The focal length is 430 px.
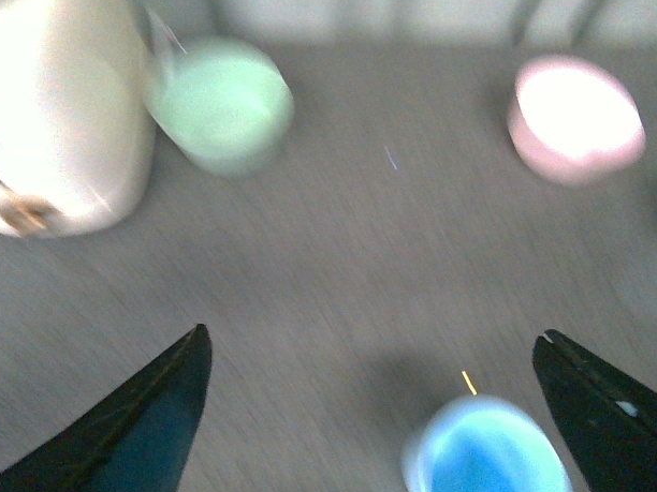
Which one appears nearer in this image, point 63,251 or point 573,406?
point 573,406

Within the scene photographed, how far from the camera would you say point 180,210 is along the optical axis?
14.47 inches

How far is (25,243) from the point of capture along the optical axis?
0.340 m

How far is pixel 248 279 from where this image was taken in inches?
13.58

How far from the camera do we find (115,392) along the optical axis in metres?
0.076

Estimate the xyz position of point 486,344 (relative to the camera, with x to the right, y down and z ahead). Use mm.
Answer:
(126, 78, 337)

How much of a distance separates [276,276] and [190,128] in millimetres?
146

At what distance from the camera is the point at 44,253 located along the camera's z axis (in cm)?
33.8

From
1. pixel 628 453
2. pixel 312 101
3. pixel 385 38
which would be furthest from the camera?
pixel 385 38

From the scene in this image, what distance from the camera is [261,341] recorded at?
32.3cm

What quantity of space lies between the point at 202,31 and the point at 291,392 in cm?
39.7

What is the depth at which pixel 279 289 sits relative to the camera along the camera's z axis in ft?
1.125

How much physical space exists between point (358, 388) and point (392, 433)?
0.128 feet

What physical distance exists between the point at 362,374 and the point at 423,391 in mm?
47

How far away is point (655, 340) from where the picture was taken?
0.351 metres

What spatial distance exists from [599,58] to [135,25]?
1.681 feet

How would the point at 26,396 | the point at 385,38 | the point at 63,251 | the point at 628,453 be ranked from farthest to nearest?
the point at 385,38
the point at 63,251
the point at 26,396
the point at 628,453

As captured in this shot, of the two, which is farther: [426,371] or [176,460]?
[426,371]

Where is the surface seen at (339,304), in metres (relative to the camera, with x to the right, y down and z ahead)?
(0.009, 0.047, 0.342)

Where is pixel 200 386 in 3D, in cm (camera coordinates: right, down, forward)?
(-2.8, 3.1, 9.4)

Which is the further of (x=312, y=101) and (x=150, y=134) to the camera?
(x=312, y=101)

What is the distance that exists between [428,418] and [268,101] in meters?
0.307

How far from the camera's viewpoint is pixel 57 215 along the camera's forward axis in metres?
0.326
